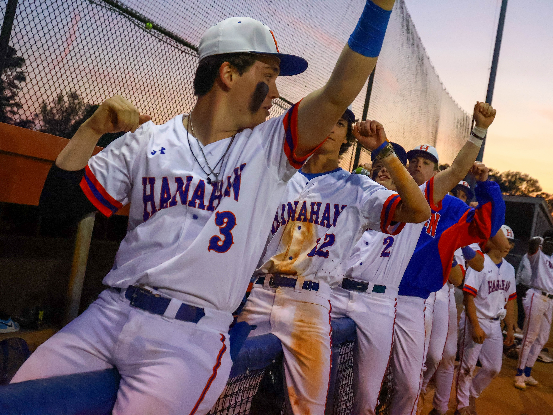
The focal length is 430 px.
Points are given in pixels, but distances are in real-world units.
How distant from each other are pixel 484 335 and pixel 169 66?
4628 millimetres

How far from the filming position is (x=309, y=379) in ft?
6.69

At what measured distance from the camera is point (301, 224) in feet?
7.79

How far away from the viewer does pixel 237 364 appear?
5.00ft

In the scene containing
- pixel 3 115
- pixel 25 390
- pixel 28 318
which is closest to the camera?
pixel 25 390

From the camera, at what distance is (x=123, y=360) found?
1.21m

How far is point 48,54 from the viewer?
11.2ft

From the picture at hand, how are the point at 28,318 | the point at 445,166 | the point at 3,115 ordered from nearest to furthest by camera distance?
the point at 3,115 < the point at 28,318 < the point at 445,166

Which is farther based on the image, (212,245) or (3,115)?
(3,115)

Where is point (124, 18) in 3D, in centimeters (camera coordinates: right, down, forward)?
(-134, -166, 378)

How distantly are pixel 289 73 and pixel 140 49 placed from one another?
2635 mm

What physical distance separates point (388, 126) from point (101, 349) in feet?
18.4

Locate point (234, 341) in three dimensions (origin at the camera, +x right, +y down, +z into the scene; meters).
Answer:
(-0.15, 0.47, 1.50)

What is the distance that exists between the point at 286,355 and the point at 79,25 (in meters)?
3.13

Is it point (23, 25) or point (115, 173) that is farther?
point (23, 25)

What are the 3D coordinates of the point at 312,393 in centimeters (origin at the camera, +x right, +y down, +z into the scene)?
(17, 89, 204)

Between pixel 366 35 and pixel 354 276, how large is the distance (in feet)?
7.12

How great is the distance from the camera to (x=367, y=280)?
3024mm

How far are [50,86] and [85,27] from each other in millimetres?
574

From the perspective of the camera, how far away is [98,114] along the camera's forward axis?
1444mm

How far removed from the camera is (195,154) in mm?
1446

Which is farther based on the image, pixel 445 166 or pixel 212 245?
pixel 445 166

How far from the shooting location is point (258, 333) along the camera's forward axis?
2.24 meters
